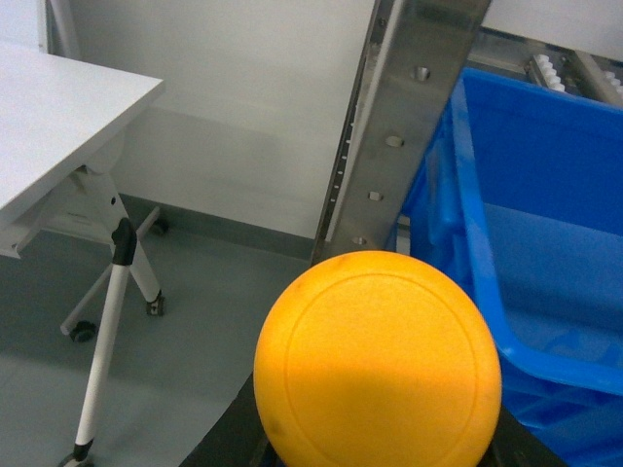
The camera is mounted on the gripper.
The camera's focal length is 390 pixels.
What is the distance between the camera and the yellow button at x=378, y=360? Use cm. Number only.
6.3
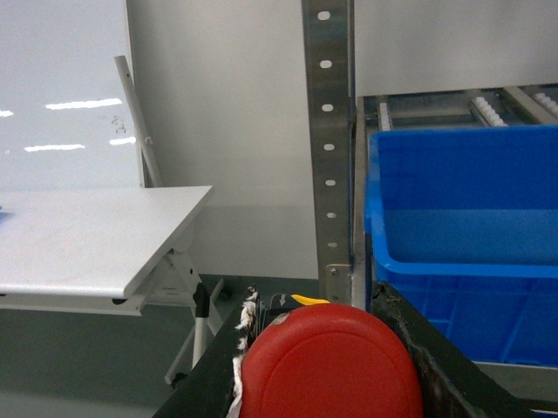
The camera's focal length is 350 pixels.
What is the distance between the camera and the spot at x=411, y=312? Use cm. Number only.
8.1
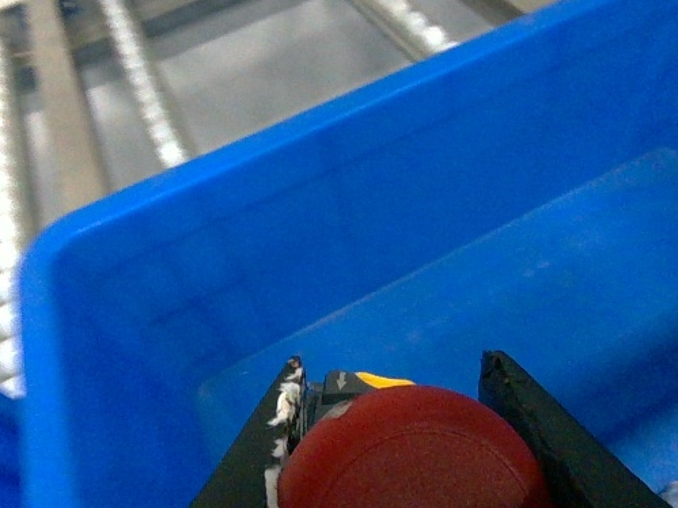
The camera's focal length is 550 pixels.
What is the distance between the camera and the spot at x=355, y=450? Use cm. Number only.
6.9
